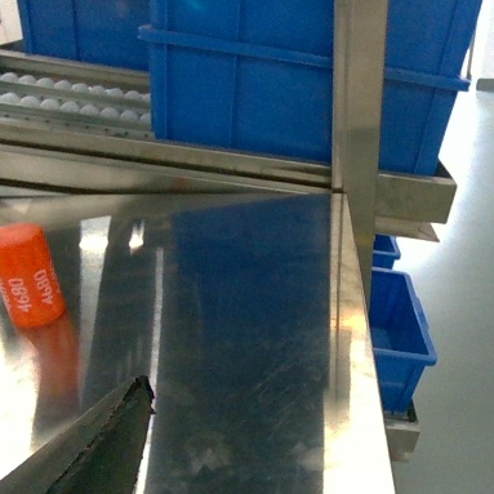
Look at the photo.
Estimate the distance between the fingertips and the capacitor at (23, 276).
0.422 m

